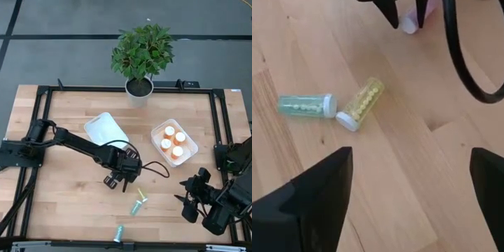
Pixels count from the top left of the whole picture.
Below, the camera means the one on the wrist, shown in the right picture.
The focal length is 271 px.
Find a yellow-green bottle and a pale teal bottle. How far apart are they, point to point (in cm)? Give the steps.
Yellow-green bottle: at (363, 101), depth ≈ 30.4 cm
Pale teal bottle: at (305, 105), depth ≈ 29.9 cm
Difference in the image plane ≈ 6.3 cm
Depth difference = 30.4 - 29.9 = 0.5 cm
Total distance = sqrt(difference in the image plane^2 + depth difference^2) = sqrt(6.3^2 + 0.5^2) = 6.3 cm
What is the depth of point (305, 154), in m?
0.298
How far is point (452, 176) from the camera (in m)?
0.278
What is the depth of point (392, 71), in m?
0.335
